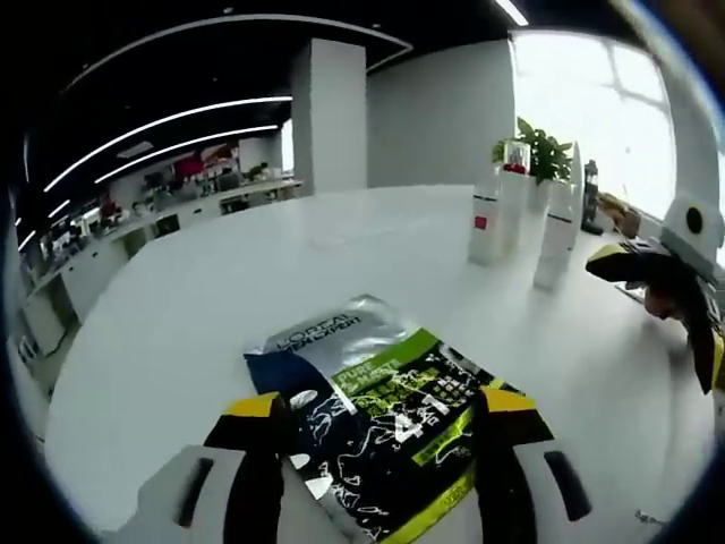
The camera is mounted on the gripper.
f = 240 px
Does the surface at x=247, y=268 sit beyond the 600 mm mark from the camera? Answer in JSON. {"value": false}
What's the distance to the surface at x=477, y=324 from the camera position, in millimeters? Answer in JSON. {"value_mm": 181}
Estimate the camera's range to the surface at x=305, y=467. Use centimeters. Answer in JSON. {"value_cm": 8.5}
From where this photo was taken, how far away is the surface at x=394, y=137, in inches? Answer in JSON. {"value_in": 114.9}
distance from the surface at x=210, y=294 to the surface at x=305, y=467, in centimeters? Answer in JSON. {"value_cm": 22.7}
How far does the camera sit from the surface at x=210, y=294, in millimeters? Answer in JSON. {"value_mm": 230}
